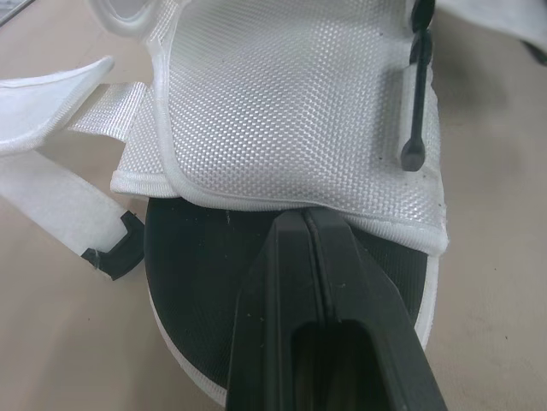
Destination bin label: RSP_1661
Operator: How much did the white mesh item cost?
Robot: The photo doesn't show a price, so I can't tell what it cost.
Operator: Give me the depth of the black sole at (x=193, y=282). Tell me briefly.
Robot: About 9.9 centimetres.
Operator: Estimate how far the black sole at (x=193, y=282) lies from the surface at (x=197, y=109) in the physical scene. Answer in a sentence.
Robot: It comes to 5.1 centimetres.
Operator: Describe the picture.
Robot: A black gripper reaches over a white mesh sandal-like item with a black insole and loose white straps, lying on a beige surface.
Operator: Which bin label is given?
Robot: The destination bin label is RSP_1661.
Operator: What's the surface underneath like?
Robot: A plain beige surface
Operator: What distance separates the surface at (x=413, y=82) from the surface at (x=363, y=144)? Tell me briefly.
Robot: Best guess: 1.9 centimetres.
